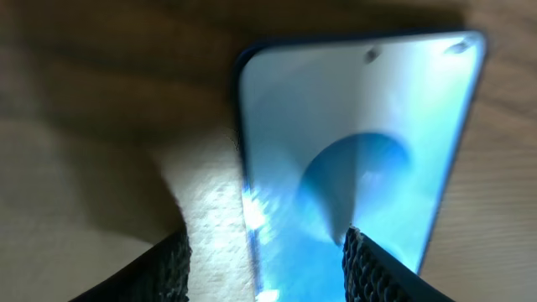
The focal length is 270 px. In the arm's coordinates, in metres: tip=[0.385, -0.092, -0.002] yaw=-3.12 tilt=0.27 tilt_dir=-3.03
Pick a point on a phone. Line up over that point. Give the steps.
Phone: pixel (353, 104)
Going straight down, the gripper lands at: (264, 238)
Offset right in the image ~ 0.027 m
Offset up in the image ~ 0.049 m
Image right, in the arm's axes = (cos(yaw), sin(yaw)) = (cos(-3.12), sin(-3.12)) = (-1.000, -0.022)
Image up, in the arm's axes = (-sin(yaw), cos(yaw)) = (0.022, -1.000)
Move = offset right * image right + offset up * image up = 0.027 * (-1.000, -0.022) + 0.049 * (0.022, -1.000) = (-0.026, -0.050) m
Goal = tip + move = (0.385, -0.092) + (-0.026, -0.050) = (0.359, -0.142) m
Length of the move = sqrt((-0.026)**2 + (-0.050)**2) = 0.056 m
Lined up before moving (within 0.02 m)? 0.056 >= 0.02, so no
